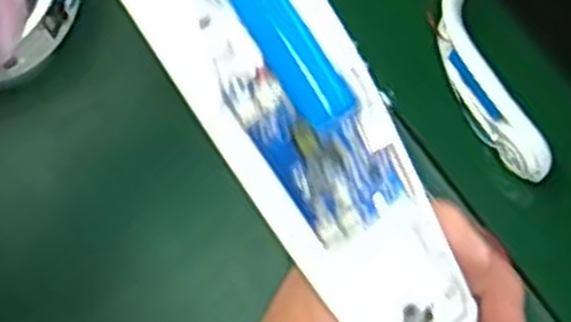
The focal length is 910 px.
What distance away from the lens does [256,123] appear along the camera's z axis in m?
0.28

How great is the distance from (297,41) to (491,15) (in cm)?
54.6

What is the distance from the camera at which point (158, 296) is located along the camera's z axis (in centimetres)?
74.5

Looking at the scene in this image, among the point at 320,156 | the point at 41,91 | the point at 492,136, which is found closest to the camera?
the point at 320,156

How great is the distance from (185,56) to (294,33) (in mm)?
37

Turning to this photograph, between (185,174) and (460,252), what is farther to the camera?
(185,174)

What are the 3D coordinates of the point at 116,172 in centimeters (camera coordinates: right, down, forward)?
(-14.5, 1.0, 77.9)

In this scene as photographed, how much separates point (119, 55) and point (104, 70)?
1.9cm

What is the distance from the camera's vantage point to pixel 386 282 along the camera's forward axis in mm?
307

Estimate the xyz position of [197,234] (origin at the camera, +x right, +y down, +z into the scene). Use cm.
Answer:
(-7.3, 6.1, 75.7)

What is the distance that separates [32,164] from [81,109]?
6.4 centimetres

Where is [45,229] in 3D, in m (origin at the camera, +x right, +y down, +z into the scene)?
(-0.203, 0.058, 0.769)

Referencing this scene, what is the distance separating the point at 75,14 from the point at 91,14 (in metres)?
0.01

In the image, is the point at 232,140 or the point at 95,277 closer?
the point at 232,140

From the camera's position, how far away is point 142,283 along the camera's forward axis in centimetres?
75.1

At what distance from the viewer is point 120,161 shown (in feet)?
2.56

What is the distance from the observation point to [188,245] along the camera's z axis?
0.76 metres

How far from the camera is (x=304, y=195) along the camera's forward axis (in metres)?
0.29

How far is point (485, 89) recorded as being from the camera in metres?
0.76

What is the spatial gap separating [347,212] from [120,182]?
0.52 m

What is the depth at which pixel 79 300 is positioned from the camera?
75.2cm

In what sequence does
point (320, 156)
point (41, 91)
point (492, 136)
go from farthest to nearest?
1. point (41, 91)
2. point (492, 136)
3. point (320, 156)

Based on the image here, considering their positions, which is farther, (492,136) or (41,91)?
(41,91)
